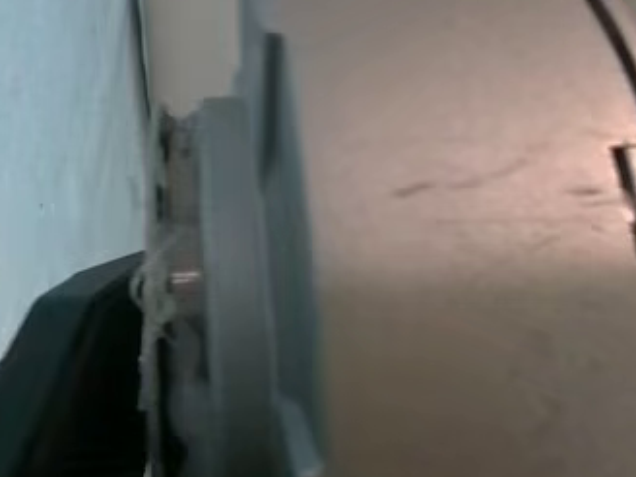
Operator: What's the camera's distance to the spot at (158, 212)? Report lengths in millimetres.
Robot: 83 mm
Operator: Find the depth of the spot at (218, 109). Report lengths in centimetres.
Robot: 8.4 cm
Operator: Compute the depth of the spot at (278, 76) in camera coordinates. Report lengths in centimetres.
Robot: 7.3 cm
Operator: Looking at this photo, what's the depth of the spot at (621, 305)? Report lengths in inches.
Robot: 2.7 in
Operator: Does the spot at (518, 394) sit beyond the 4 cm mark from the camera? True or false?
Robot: true
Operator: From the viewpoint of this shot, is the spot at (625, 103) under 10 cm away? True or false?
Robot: true
